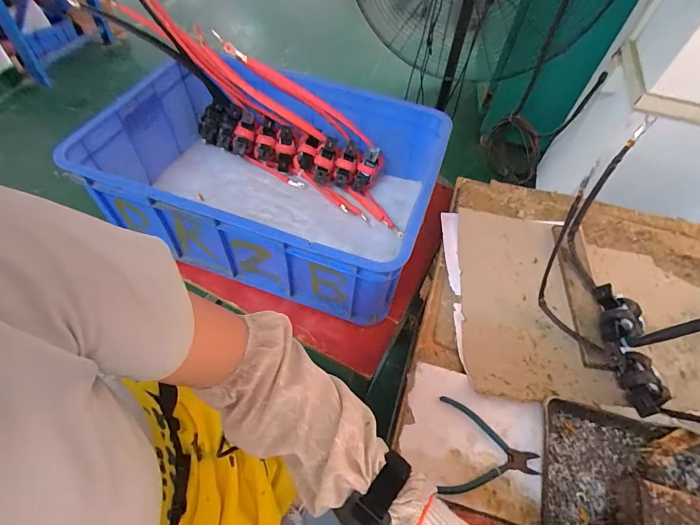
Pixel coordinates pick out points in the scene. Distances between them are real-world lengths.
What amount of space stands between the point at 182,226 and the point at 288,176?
0.305 meters

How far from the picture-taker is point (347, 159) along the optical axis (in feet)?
2.789

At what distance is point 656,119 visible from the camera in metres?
1.140

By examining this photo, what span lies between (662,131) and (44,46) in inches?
110.82

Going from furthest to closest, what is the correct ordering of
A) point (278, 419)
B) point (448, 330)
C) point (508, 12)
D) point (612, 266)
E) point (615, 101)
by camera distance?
point (508, 12) → point (615, 101) → point (612, 266) → point (448, 330) → point (278, 419)

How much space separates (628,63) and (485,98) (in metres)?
0.994

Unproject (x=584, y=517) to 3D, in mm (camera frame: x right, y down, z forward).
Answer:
(298, 325, 486)

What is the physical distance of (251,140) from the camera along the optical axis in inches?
33.81

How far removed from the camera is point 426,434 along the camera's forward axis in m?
0.525

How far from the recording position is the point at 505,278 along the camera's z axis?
2.366 feet

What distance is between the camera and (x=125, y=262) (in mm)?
233

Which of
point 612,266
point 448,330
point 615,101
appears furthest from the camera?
point 615,101

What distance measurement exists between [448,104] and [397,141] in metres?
0.801

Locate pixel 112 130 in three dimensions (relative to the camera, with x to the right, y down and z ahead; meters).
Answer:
(-0.418, -0.232, 0.670)

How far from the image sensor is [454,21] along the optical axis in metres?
1.290

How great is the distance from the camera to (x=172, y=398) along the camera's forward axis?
0.478 meters

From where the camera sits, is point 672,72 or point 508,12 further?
point 508,12

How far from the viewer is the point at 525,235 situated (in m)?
0.793

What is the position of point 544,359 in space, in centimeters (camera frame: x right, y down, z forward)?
(32.4, 16.1, 63.6)

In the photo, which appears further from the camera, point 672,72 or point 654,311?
point 672,72

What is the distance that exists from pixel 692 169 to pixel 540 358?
1021mm

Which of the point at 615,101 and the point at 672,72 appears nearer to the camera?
the point at 672,72

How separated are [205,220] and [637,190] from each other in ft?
4.515
